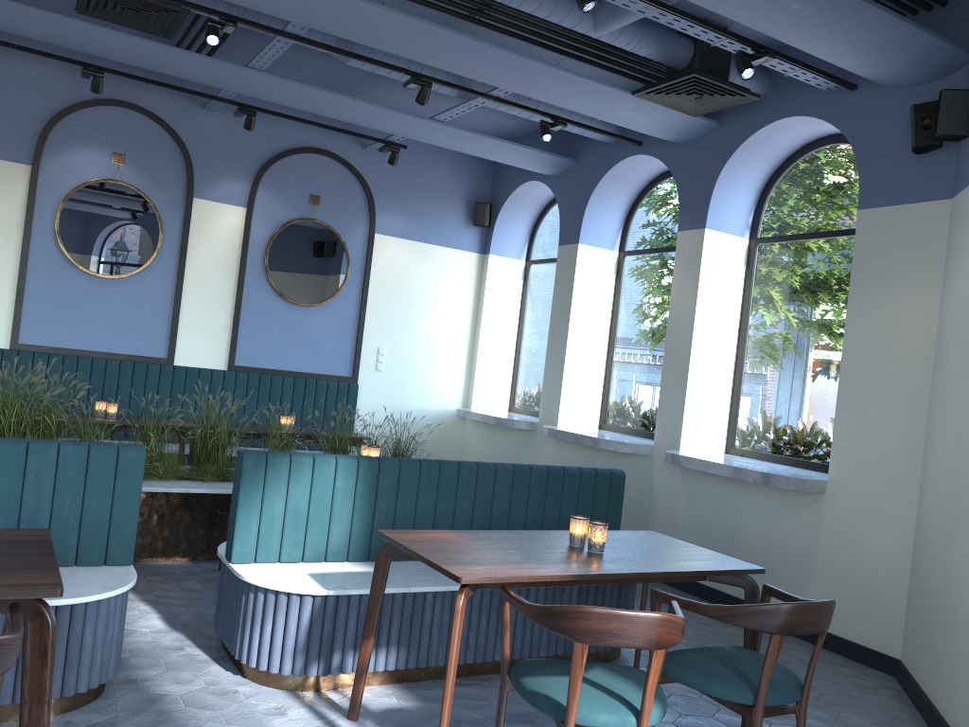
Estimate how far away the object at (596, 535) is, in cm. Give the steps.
Edge pixels: (599, 521), (594, 553)
Real span ≈ 13.3 cm
Apparent span = √((599 − 594)² + (553 − 521)²) = 32 px
Focal length ≈ 840 px
Depth = focal length × real span ÷ apparent span = 840 × 13.3 ÷ 32 = 349.1 cm
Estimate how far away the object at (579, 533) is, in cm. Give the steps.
Edge pixels: (580, 515), (575, 548)
Real span ≈ 13.6 cm
Apparent span = √((580 − 575)² + (548 − 515)²) = 33 px
Depth = focal length × real span ÷ apparent span = 840 × 13.6 ÷ 33 = 346.2 cm
